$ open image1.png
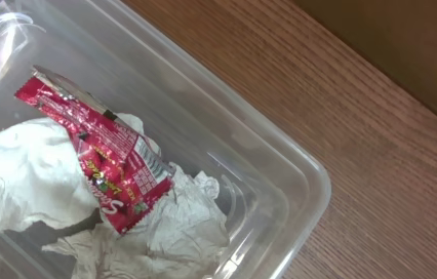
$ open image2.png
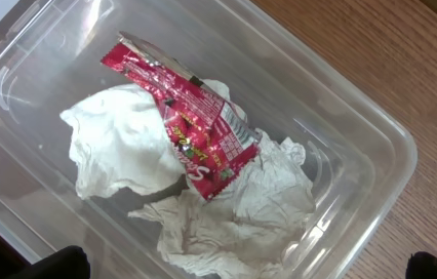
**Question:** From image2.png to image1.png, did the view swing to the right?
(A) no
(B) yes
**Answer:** (B)

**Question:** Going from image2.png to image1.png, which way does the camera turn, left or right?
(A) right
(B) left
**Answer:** (A)

